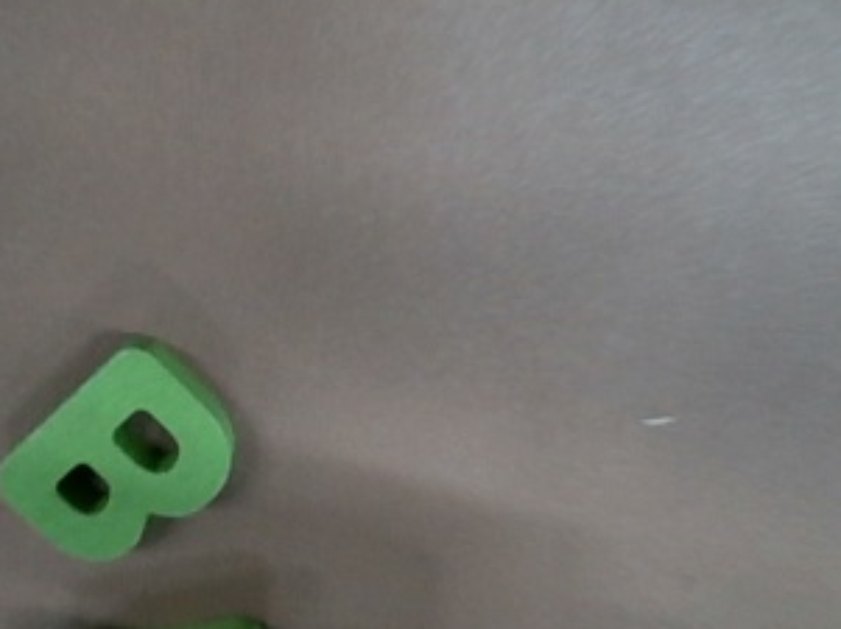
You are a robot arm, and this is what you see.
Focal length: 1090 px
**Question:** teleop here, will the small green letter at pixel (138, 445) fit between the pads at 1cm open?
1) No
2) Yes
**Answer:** 1

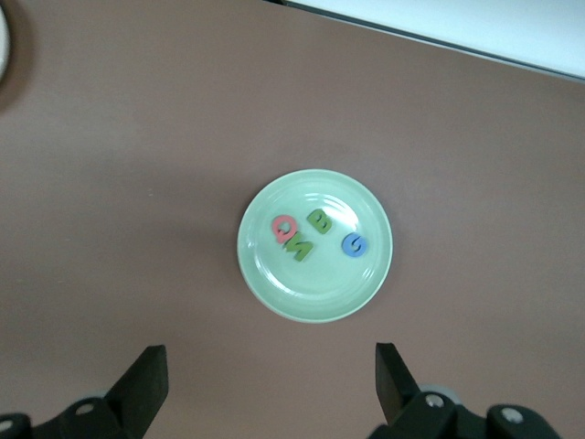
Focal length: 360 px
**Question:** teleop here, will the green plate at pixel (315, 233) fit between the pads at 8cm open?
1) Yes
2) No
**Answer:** 2

